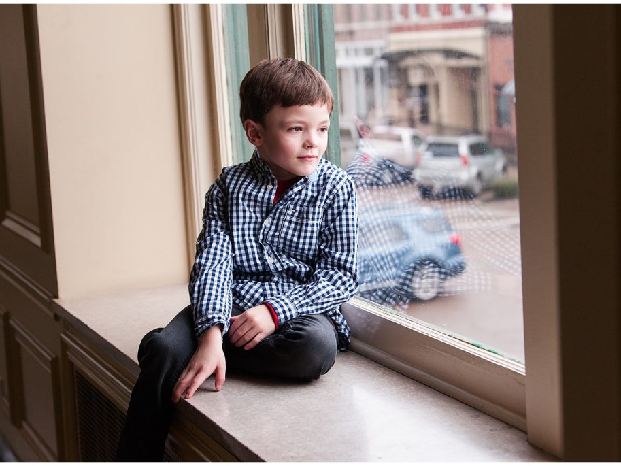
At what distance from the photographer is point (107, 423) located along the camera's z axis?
1800 millimetres

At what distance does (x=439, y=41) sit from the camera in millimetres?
1232

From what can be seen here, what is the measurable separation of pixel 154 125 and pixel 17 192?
62cm

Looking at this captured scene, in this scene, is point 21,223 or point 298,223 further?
point 21,223

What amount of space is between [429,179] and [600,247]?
480 millimetres

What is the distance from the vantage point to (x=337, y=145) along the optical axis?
154 centimetres

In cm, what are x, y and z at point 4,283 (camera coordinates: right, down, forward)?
(-105, 17, 261)

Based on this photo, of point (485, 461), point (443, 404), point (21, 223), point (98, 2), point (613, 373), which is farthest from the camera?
point (21, 223)

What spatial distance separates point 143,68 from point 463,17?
111 centimetres

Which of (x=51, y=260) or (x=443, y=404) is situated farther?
(x=51, y=260)

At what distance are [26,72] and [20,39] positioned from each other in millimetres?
106

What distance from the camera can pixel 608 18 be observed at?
804 mm

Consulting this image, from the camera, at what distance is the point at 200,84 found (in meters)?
2.03

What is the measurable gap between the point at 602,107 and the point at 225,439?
0.71 m

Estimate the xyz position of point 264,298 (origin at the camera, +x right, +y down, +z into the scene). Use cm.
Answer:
(-8, 12, 139)

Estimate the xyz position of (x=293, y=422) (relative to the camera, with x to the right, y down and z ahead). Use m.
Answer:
(-0.03, 0.29, 1.17)

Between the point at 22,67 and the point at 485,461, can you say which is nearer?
the point at 485,461

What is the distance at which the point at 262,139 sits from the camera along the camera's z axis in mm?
1364

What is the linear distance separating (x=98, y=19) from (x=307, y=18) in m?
0.68

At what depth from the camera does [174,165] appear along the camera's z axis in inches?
82.7

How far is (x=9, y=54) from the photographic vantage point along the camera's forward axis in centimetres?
224

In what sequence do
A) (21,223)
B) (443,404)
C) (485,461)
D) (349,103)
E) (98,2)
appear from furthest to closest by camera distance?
(21,223), (98,2), (349,103), (443,404), (485,461)

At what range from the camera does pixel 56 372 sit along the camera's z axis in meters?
2.15
